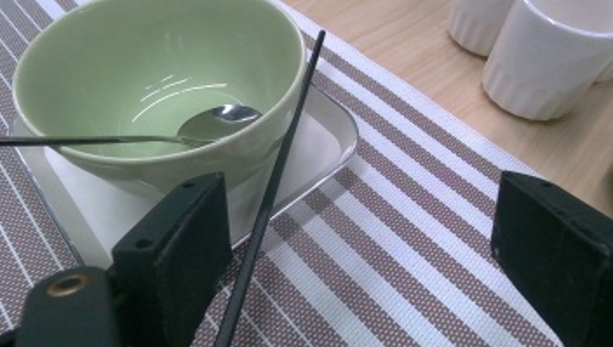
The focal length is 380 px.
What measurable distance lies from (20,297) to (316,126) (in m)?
0.17

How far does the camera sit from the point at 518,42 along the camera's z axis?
0.694ft

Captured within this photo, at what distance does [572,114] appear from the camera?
0.811ft

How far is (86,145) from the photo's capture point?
14.8 centimetres

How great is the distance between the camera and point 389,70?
269 millimetres

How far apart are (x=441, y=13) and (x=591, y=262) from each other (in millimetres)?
299

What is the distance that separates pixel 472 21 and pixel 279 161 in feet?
0.59

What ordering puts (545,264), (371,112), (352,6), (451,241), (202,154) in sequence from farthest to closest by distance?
(352,6), (371,112), (451,241), (202,154), (545,264)

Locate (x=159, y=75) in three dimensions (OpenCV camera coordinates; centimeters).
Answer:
(-8.4, -5.6, 22.1)

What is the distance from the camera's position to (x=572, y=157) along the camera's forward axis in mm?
225

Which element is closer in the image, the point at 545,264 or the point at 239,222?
the point at 545,264

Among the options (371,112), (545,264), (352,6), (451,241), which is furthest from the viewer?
(352,6)

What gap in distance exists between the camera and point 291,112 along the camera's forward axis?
0.565ft

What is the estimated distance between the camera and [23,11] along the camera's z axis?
30.3 cm

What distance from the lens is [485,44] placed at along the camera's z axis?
0.27 metres

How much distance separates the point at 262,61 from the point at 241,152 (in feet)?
0.26

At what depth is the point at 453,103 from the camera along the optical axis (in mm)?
251

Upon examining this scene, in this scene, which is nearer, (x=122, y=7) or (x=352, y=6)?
(x=122, y=7)

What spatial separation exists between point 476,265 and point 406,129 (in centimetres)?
9.2

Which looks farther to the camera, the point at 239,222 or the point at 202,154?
the point at 239,222

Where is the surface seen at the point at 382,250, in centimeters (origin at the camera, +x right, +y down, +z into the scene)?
(3.8, 3.9, 18.9)

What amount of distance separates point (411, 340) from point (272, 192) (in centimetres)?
9.2

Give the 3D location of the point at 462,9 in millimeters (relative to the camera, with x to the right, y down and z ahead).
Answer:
(113, -119, 266)
